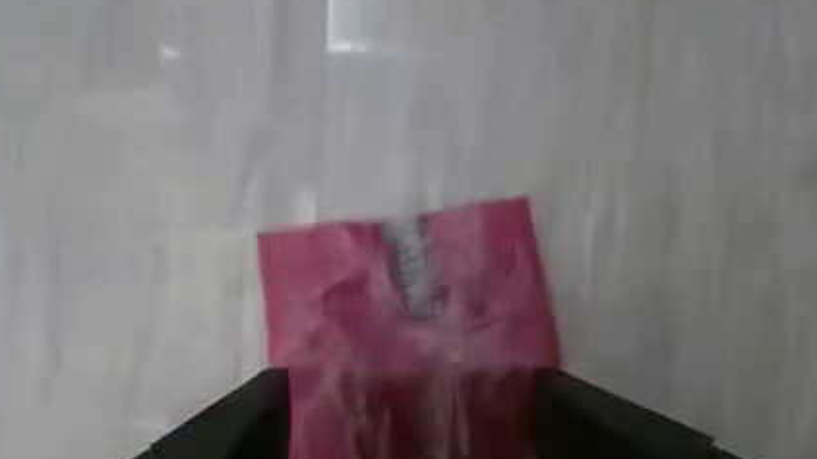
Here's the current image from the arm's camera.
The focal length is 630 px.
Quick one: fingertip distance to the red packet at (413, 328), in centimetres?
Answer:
1.4 centimetres.
